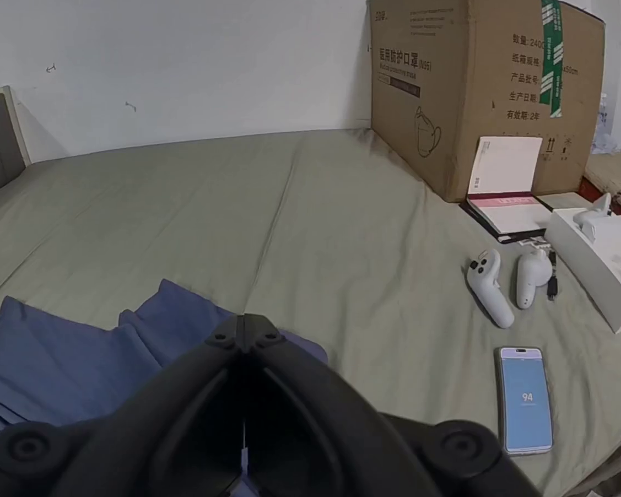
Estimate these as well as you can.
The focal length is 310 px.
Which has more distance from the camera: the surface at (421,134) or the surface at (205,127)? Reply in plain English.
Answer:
Of the pair the surface at (205,127) and the surface at (421,134), the one farther out is the surface at (205,127).
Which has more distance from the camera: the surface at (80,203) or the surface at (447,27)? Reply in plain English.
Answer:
Of the pair the surface at (447,27) and the surface at (80,203), the one farther out is the surface at (80,203).
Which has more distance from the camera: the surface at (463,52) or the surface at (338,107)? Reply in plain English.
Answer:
Of the pair the surface at (338,107) and the surface at (463,52), the one farther out is the surface at (338,107).
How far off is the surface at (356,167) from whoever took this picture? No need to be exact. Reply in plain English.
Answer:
From the look of it, the surface at (356,167) is 83 cm from the camera.
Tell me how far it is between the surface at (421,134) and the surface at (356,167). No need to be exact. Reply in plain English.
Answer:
The real-world distance between the surface at (421,134) and the surface at (356,167) is approximately 20 cm.
